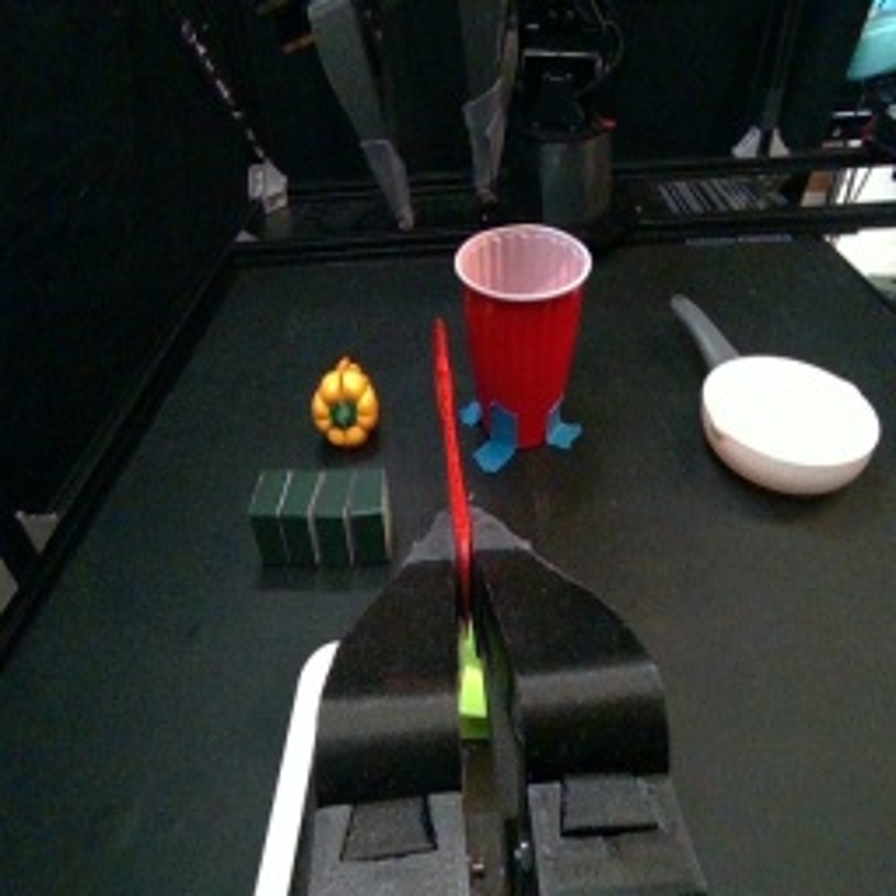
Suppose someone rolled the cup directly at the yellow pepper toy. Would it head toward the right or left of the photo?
left

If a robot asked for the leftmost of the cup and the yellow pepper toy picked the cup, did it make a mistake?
yes

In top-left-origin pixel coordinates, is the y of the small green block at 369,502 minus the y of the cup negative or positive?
positive

